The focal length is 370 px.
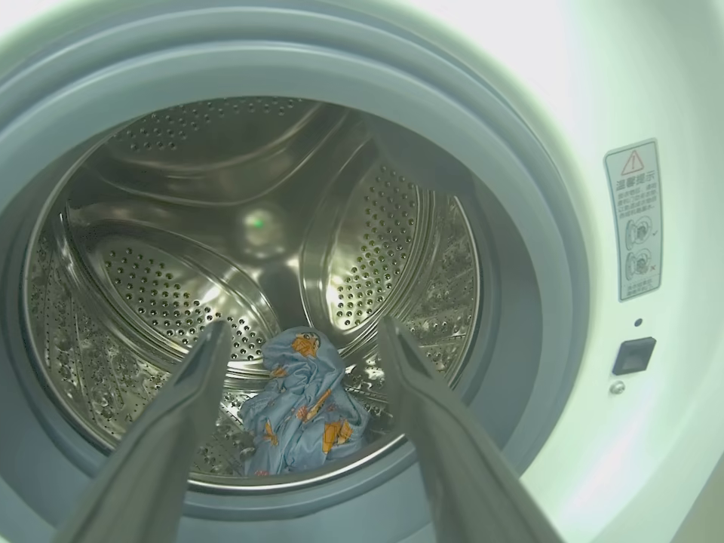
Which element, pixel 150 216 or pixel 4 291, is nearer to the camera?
pixel 4 291

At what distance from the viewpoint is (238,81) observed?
112 mm

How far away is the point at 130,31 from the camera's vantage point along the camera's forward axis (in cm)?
9.6

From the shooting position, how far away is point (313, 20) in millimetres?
111

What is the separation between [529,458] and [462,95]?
0.214 metres

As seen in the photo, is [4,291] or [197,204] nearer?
[4,291]

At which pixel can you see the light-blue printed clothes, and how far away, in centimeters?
(304, 411), 44.2 centimeters

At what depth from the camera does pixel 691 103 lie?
0.161 m

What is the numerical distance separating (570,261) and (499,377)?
87 millimetres

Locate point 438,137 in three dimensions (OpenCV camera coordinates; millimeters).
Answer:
(28, -50, 141)

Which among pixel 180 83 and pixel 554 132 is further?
pixel 554 132

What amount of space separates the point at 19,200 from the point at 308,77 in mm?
112

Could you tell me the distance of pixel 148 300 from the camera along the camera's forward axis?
45.1cm

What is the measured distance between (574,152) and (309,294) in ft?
1.277

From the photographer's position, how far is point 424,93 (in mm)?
131

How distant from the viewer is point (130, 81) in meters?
0.102

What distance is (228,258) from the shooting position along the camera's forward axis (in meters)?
0.464

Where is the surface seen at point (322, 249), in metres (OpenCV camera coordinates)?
(-0.055, -0.030, 0.501)
